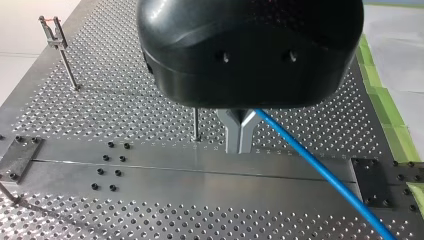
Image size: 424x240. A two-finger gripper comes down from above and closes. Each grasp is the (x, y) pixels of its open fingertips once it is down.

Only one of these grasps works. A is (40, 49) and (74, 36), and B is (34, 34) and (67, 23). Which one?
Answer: B

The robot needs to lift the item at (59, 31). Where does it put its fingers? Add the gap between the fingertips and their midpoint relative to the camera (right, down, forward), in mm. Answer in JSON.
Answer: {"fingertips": [[37, 31], [67, 24]], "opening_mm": 52, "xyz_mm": [-296, -180, 559]}

